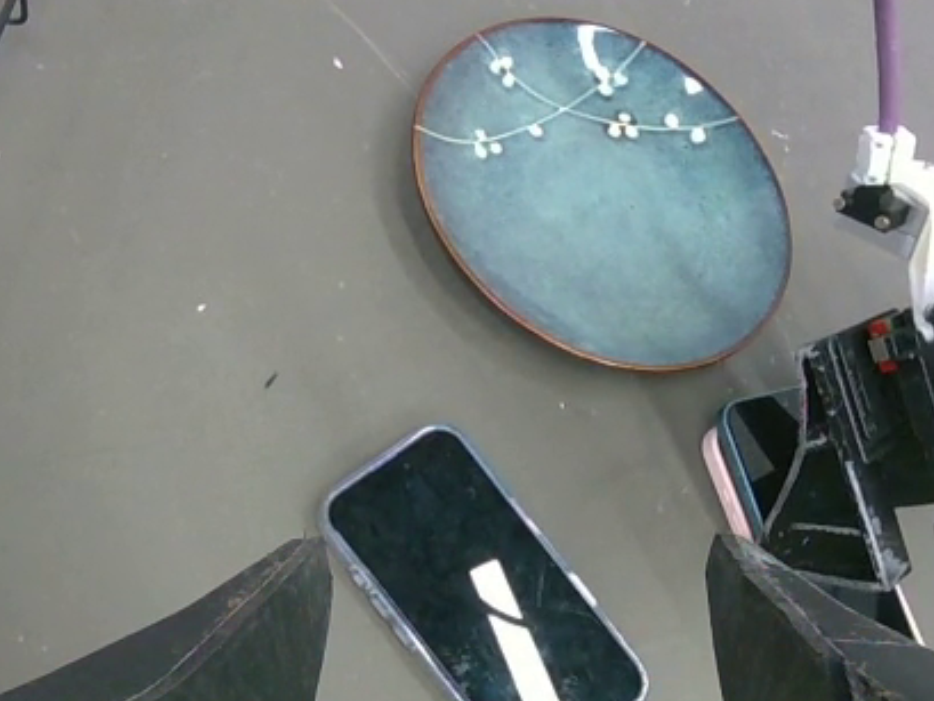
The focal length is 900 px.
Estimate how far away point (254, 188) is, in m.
0.409
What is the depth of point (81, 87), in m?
0.397
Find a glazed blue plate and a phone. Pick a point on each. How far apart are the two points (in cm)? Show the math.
Glazed blue plate: at (601, 192), depth ≈ 47.1 cm
Phone: at (435, 540), depth ≈ 37.0 cm
Offset in the image plane ≈ 19.0 cm
Depth offset = 47.1 - 37.0 = 10.1 cm
Total distance = √(offset in the image plane² + depth offset²) = √(19.0² + 10.1²) = 21.5 cm
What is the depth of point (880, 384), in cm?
35.2
